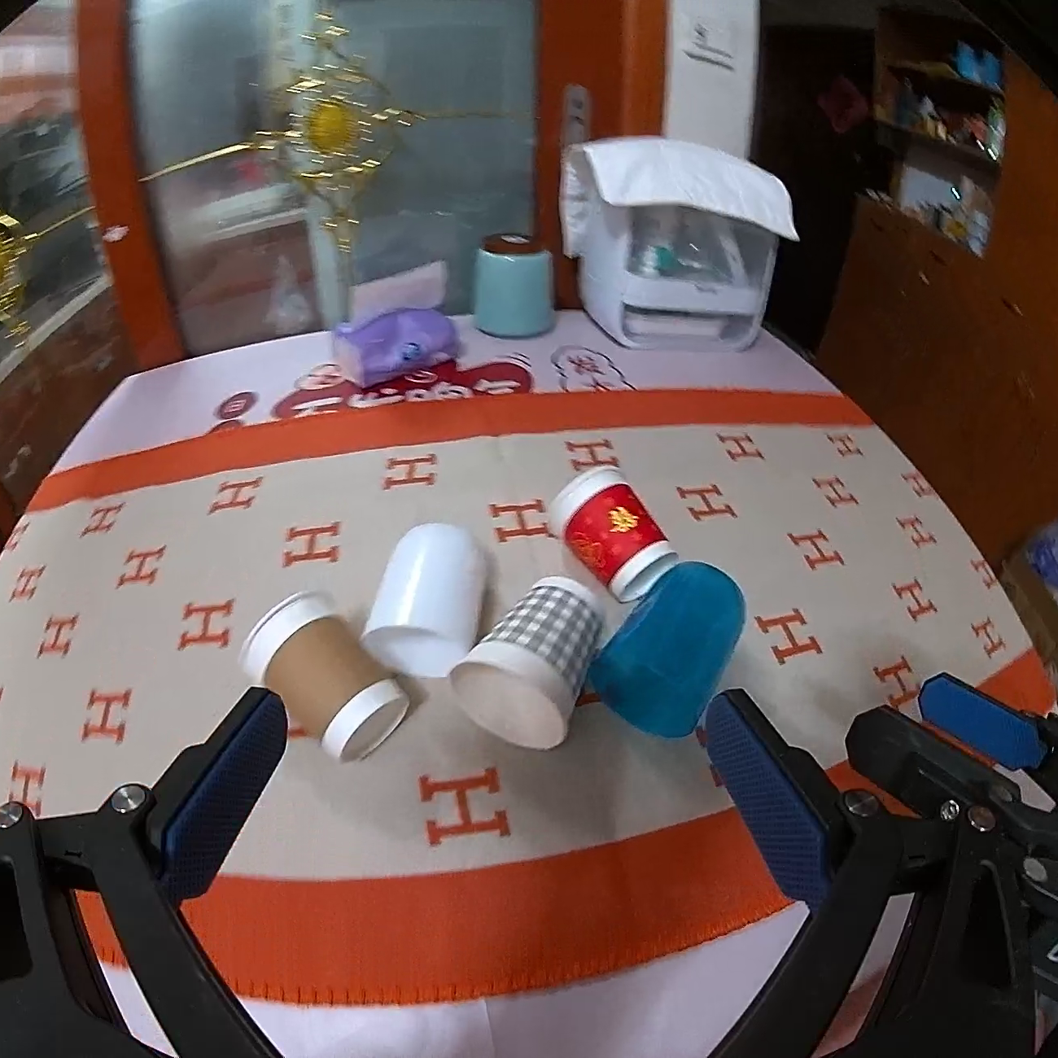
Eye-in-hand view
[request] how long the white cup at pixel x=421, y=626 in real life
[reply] Roughly 10.2 centimeters.
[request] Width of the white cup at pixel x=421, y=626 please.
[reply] Maybe 6.3 centimeters.
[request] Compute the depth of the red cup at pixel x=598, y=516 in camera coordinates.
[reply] It's 33.1 centimeters away.
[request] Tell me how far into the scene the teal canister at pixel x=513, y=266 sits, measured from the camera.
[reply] It's roughly 56.5 centimeters from the lens.
